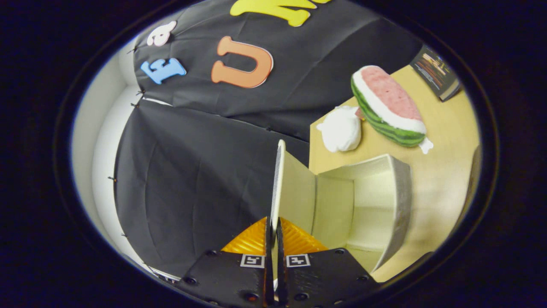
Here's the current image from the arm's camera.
### Give the depth of the surface at (322, 150) relative to the camera.
1) 27.9 centimetres
2) 61.2 centimetres
2

### Q: distance between the surface at (245, 60) and the surface at (233, 230)?
1) 111.9 centimetres
2) 57.2 centimetres
1

### depth of the surface at (259, 93)
1) 46.3 centimetres
2) 67.4 centimetres
2

### In three-dimensional space, how far apart are the surface at (187, 185) and the surface at (259, 93)?
1) 118.2 centimetres
2) 53.2 centimetres
3) 176.2 centimetres
4) 79.3 centimetres
4

### How far off is the surface at (187, 185) from whoever took this picture?
1) 35.3 centimetres
2) 75.2 centimetres
2

### What's the camera depth reading for the surface at (344, 214)?
1) 29.1 centimetres
2) 15.6 centimetres
1

### Quick one: depth of the surface at (233, 230)?
1) 75.8 centimetres
2) 43.9 centimetres
3) 131.1 centimetres
4) 226.6 centimetres
1

### Could you estimate how far the surface at (192, 155) is from the camera?
1) 80.4 centimetres
2) 38.8 centimetres
1

